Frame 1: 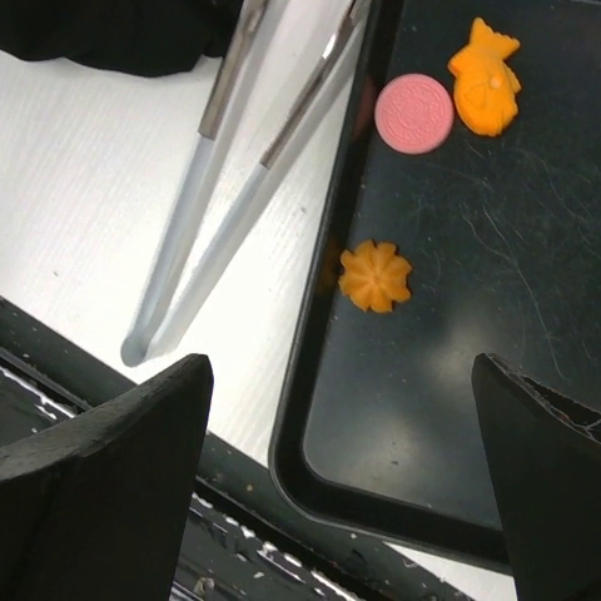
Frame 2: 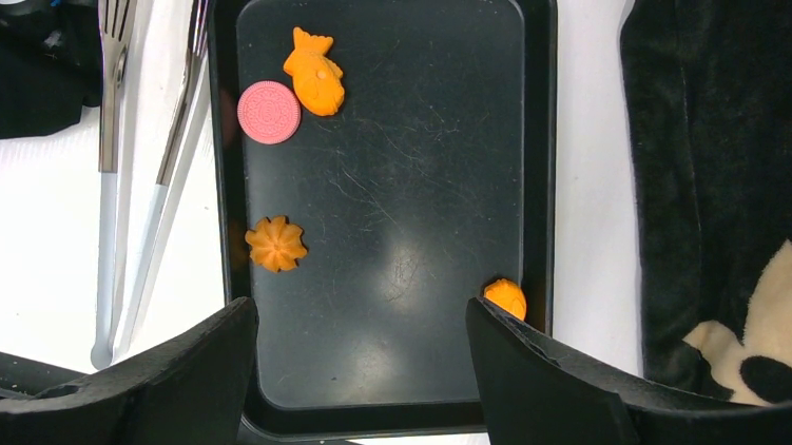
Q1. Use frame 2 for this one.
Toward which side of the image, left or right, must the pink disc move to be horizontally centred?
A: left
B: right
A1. B

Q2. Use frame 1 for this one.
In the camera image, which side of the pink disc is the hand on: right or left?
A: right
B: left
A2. B

